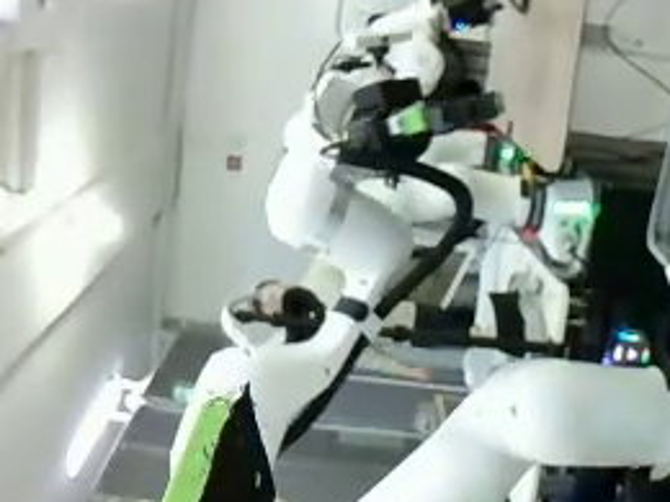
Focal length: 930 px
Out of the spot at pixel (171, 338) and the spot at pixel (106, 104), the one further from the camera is the spot at pixel (171, 338).
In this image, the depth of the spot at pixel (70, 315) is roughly 13.5 feet.
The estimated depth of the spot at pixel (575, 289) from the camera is 6.8 feet.
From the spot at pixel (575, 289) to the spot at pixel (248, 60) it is 11.7 feet.
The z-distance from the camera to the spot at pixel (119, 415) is 16.0 feet.
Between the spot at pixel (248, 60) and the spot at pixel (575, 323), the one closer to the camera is the spot at pixel (575, 323).
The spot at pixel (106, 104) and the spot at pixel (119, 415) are 5.5 feet apart.
